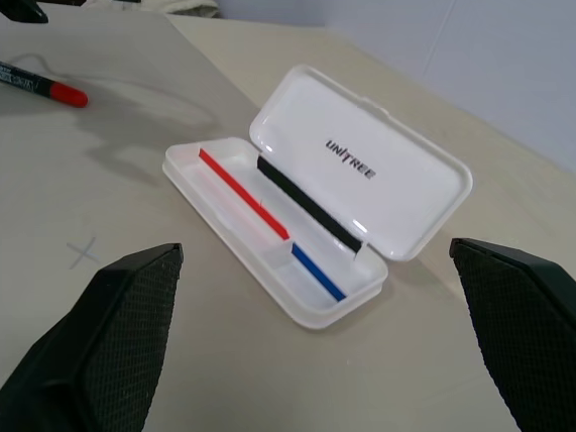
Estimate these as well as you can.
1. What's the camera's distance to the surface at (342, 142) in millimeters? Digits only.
296
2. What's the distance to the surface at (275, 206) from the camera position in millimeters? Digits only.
330
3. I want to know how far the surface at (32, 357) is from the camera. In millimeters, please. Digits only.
59
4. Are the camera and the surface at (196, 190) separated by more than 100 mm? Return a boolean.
True
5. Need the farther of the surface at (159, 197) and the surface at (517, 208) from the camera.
surface at (517, 208)
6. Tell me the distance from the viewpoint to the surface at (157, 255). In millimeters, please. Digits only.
88
